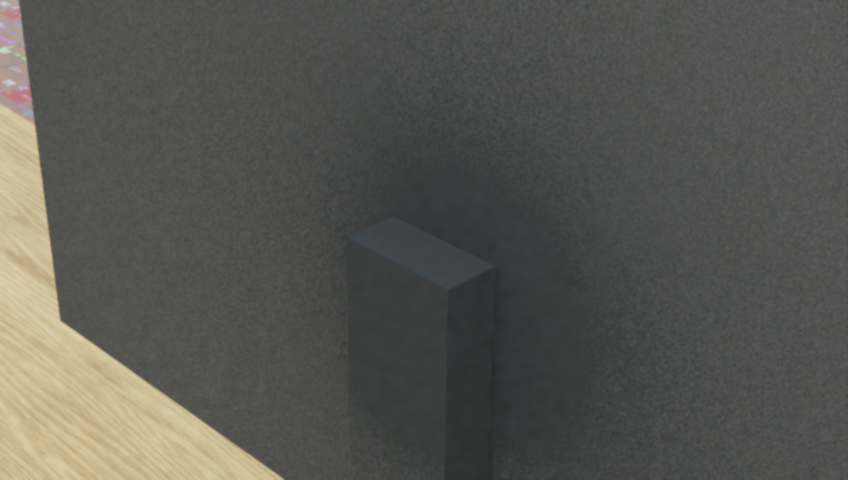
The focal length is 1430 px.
The depth at the spot at pixel [488, 241] is 52.9 cm.
Along the camera's viewing axis, the spot at pixel [605, 315] is 49.7 cm out.
The distance between the lens and the spot at pixel [844, 65] is 39.6 cm.
The camera sees the spot at pixel [293, 320] at a depth of 64.3 cm.
